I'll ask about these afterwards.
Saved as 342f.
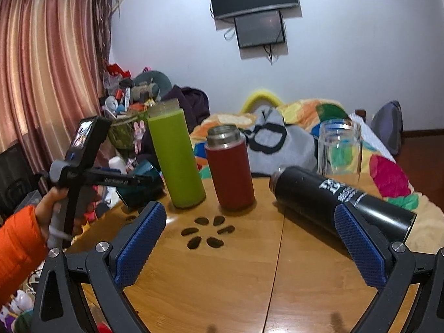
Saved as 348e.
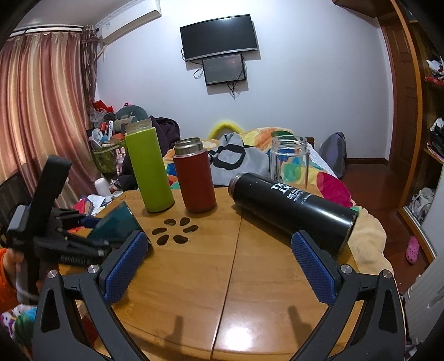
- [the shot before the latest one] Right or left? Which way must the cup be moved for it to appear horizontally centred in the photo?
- left
